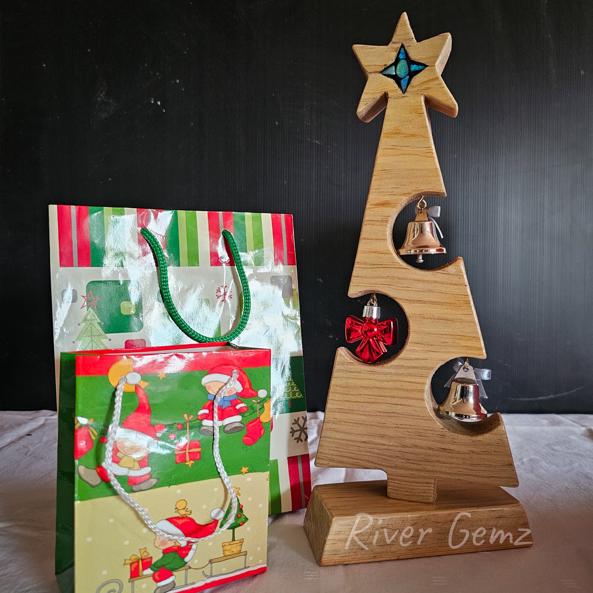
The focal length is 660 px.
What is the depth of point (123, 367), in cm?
37.2
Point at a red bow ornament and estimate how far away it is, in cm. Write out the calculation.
Position in the image: (371, 332)
Endpoints: (371, 296), (372, 362)
Span in the image = √((372 - 371)² + (362 - 296)²) = 66 px
Real span ≈ 4.7 cm
Depth = focal length × real span / span in the image = 660 × 4.7 / 66 = 47.0 cm
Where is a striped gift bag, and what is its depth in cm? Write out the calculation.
Position in the image: (201, 297)
Endpoints: (51, 205), (305, 404)
Span in the image = √((305 - 51)² + (404 - 205)²) = 323 px
Real span ≈ 23.1 cm
Depth = focal length × real span / span in the image = 660 × 23.1 / 323 = 47.2 cm
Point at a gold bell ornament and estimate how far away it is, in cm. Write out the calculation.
Position in the image: (465, 392)
Endpoints: (461, 419), (467, 359)
Span in the image = √((467 - 461)² + (419 - 359)²) = 60 px
Real span ≈ 4.3 cm
Depth = focal length × real span / span in the image = 660 × 4.3 / 60 = 47.3 cm
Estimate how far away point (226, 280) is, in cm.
48.3
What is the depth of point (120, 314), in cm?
45.5
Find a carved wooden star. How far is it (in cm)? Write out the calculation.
Position in the image: (404, 73)
Endpoints: (366, 80), (446, 62)
Span in the image = √((446 - 366)² + (80 - 62)²) = 82 px
Real span ≈ 5.5 cm
Depth = focal length × real span / span in the image = 660 × 5.5 / 82 = 44.3 cm
